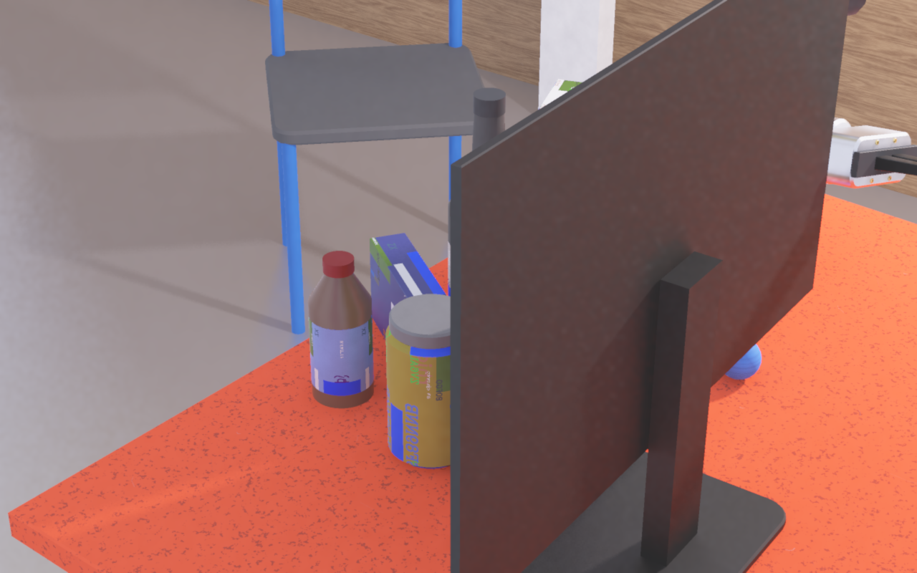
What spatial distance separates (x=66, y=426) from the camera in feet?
10.499

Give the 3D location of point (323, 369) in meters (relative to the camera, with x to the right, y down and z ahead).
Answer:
(-0.130, 0.080, 1.621)

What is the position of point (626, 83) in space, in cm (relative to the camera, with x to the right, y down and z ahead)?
(11.5, -13.9, 115.3)

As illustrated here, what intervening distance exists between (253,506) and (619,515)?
1.062ft

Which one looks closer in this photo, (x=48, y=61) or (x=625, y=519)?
(x=625, y=519)

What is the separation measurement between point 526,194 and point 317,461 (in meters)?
0.557

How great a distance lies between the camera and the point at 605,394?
127.5 centimetres

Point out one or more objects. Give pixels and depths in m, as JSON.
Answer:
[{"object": "jar", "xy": [419, 380], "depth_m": 1.499}]

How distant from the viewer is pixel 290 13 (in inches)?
199.48

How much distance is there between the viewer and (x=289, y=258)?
134.02 inches

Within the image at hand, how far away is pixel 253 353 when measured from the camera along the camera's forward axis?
11.237 feet

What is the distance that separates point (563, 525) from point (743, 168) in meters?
0.328

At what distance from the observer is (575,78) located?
4283mm

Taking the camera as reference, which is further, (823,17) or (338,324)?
(338,324)

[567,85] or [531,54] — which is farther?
[531,54]

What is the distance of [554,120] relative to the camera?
108.3 centimetres

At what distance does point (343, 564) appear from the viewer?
143.4 cm

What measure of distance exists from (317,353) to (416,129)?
1.712m
